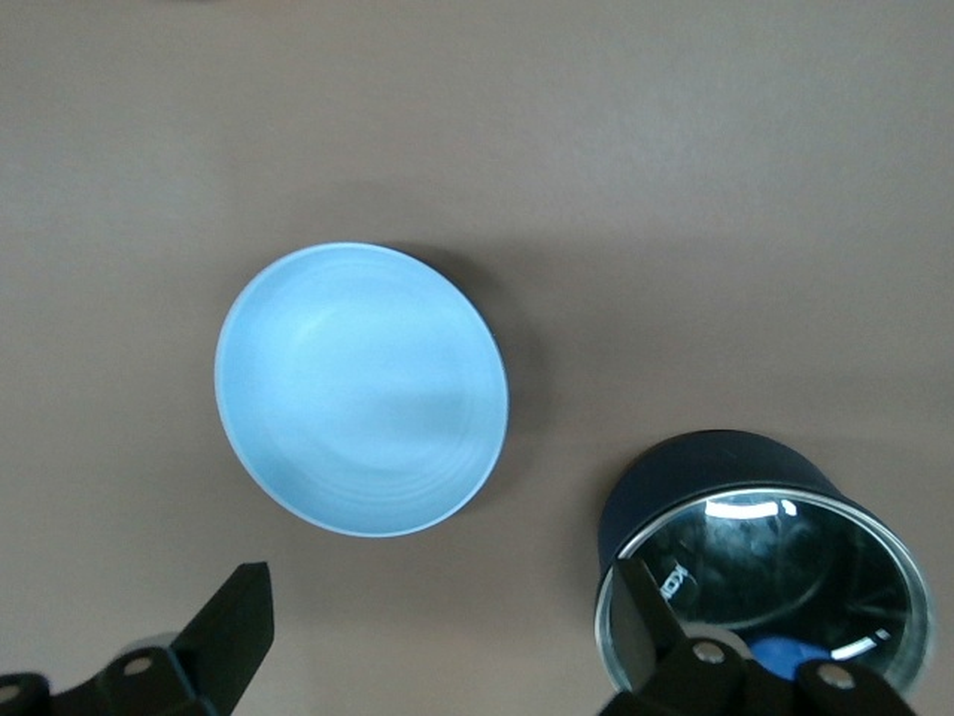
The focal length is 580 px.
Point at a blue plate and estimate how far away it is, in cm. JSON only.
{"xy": [362, 381], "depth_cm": 39.9}
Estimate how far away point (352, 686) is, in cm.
47.6
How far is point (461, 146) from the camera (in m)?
0.350
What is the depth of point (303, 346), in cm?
39.9
